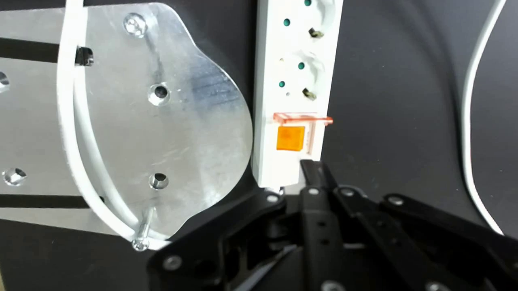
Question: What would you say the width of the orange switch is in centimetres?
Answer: 2.0

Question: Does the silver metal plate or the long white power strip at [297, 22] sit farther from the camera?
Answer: silver metal plate

